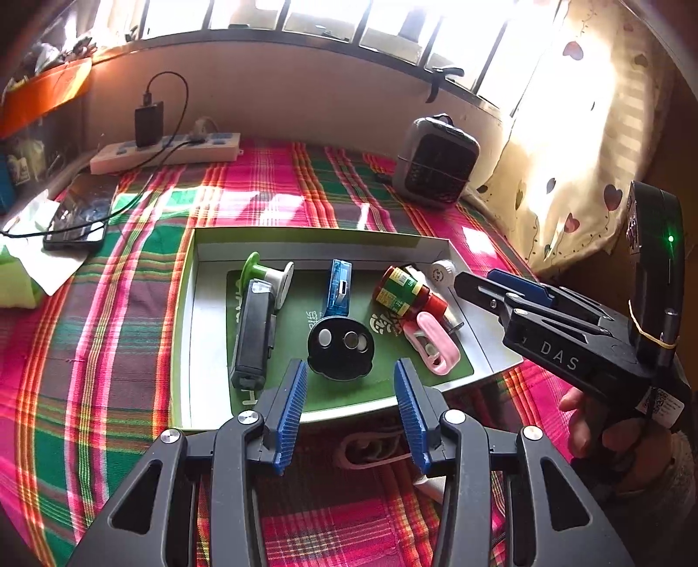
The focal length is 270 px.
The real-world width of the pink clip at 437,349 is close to 0.026 meters.
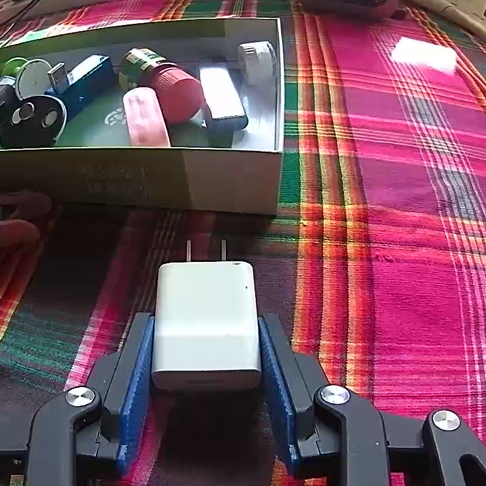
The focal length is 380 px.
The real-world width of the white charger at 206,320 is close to 0.032 meters.
